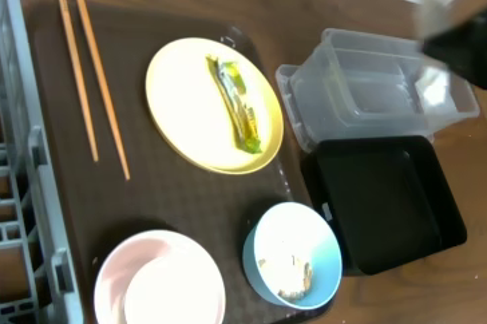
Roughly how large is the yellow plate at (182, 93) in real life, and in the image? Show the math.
Physical span ≈ 18.2 cm
Edge pixels: (159, 52), (268, 161)
Span in the image = √((268 − 159)² + (161 − 52)²) = 154 px
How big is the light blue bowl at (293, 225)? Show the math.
Physical span ≈ 11.8 cm
Edge pixels: (292, 202), (292, 307)
Span in the image = 307 − 202 = 105 px
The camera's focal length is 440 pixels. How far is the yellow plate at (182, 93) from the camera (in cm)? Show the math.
Distance = focal length × physical span / span in the image = 440 × 18.2 / 154 = 52.0 cm
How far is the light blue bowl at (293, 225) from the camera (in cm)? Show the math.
Distance = focal length × physical span / span in the image = 440 × 11.8 / 105 = 49.4 cm
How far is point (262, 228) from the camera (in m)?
0.494
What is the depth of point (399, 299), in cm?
61.0
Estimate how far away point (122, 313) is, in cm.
37.3
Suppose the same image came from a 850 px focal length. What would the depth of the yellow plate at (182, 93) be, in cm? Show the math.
Distance = focal length × physical span / span in the image = 850 × 18.2 / 154 = 100.5 cm
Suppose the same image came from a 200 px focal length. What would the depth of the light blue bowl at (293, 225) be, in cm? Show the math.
Distance = focal length × physical span / span in the image = 200 × 11.8 / 105 = 22.5 cm
